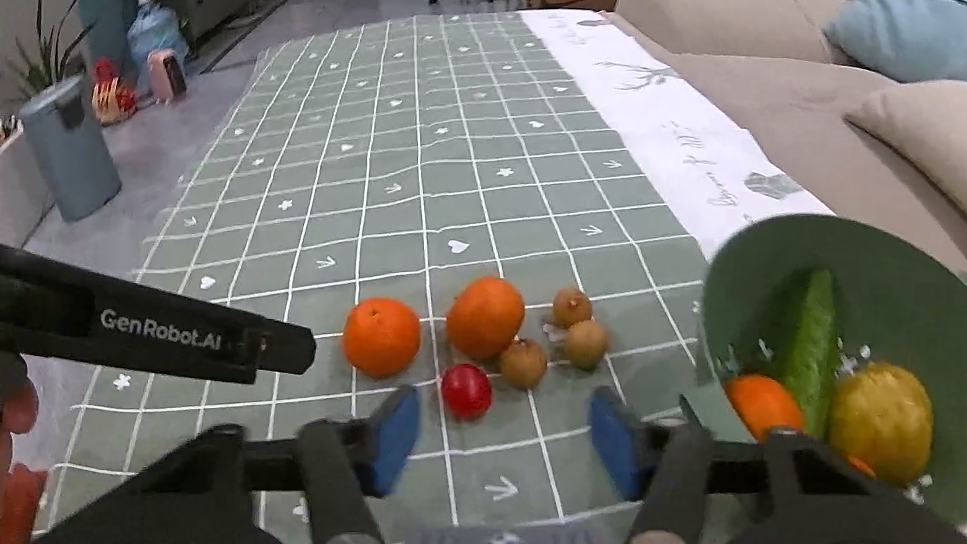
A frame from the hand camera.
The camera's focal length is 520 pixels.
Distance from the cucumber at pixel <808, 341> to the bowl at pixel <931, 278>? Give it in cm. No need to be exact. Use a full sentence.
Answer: The 3D distance between the bowl at pixel <931, 278> and the cucumber at pixel <808, 341> comes to 10 cm.
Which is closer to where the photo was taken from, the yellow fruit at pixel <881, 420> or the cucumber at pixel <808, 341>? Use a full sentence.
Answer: The yellow fruit at pixel <881, 420> and the cucumber at pixel <808, 341> differ in depth, and the closer of them is the yellow fruit.
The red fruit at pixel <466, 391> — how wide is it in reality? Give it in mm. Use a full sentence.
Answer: The span of the red fruit at pixel <466, 391> from edge to edge is 27 mm.
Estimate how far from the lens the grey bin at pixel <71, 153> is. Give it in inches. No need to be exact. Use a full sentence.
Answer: The grey bin at pixel <71, 153> is at a depth of 43 in.
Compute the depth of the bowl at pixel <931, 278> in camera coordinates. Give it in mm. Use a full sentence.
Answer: The distance between the lens and the bowl at pixel <931, 278> is 234 mm.
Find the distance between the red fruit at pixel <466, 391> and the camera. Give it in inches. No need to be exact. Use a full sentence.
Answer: The distance between the lens and the red fruit at pixel <466, 391> is 10 in.
